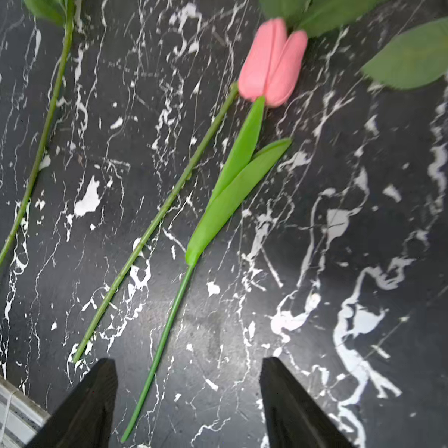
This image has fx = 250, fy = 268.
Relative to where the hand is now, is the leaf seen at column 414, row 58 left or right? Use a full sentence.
Relative to the end effector, the leaf seen at column 414, row 58 falls on the right.
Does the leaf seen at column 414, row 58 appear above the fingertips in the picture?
Yes.
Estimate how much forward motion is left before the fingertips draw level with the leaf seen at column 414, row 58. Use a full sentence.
For the fingertips to be even with the leaf seen at column 414, row 58, the arm must advance 12.2 centimetres.
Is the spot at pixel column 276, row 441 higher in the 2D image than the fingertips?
No.
